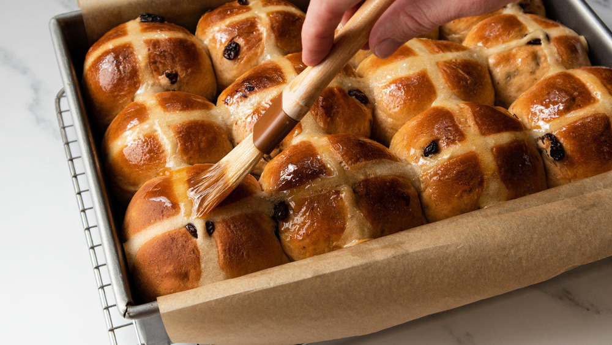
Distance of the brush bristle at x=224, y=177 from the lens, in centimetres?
37.5 cm.
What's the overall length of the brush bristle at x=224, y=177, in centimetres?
4.2 cm.
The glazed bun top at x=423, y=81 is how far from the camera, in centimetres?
44.4 cm.
